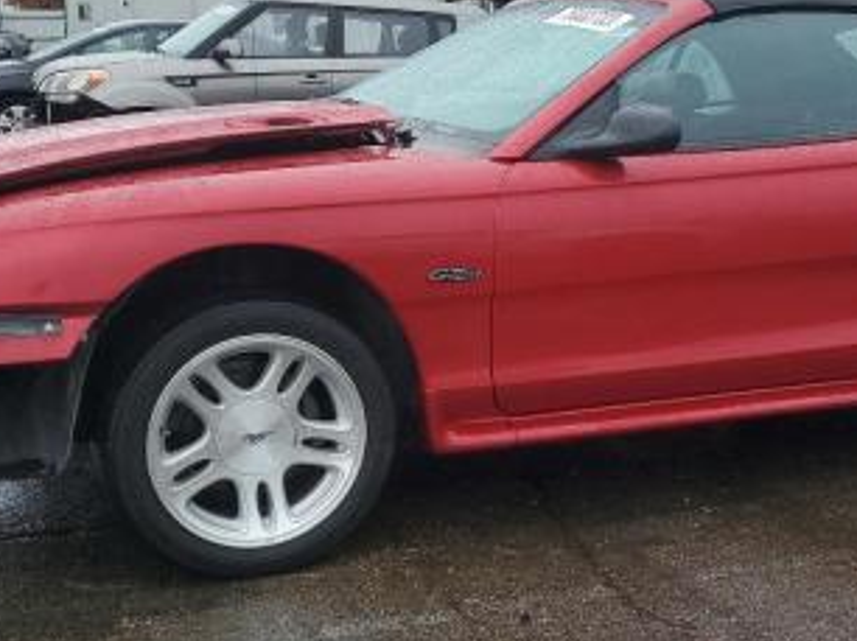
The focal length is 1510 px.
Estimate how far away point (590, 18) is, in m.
4.80
